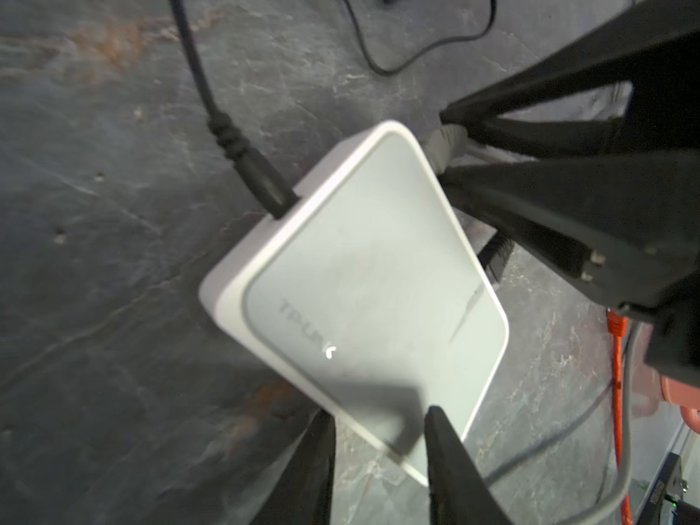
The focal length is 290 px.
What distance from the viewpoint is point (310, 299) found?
2.92 inches

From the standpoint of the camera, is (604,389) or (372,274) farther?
(604,389)

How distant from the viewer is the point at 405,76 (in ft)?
0.42

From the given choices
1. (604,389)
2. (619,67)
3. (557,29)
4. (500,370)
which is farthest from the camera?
(604,389)

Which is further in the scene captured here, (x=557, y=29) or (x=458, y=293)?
(x=557, y=29)

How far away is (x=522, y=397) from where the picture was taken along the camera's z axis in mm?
174

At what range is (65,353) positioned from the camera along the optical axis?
75mm

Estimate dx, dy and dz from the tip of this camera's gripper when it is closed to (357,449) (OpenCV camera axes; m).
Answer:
(-0.004, 0.016, 0.018)

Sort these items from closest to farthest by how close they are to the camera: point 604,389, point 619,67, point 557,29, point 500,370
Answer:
point 619,67 < point 500,370 < point 557,29 < point 604,389

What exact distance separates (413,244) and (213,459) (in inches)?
3.26

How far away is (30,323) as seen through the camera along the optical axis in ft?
0.24

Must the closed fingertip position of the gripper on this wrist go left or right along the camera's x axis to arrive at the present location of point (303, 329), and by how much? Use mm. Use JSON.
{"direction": "left", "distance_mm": 18}

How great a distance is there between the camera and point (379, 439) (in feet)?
0.29

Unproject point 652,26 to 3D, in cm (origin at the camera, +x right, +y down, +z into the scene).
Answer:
(7.6, -5.5, 6.7)

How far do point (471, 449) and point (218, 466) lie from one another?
12.1 centimetres

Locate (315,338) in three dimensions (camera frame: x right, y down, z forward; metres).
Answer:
(-0.008, 0.018, 0.076)

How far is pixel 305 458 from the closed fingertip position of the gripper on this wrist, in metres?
0.03

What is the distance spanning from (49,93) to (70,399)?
66mm

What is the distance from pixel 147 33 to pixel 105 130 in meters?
0.03

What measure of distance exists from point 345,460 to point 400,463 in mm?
26

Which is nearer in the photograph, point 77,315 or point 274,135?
point 77,315

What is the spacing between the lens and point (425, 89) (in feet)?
0.44

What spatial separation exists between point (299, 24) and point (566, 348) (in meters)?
0.24

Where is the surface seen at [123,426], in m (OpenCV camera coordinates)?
(-0.056, 0.038, 0.080)

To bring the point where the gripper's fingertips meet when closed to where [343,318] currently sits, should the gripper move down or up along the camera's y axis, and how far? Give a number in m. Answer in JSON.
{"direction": "up", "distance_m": 0.036}

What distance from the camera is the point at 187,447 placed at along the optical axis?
0.284ft

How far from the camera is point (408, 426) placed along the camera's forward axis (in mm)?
94
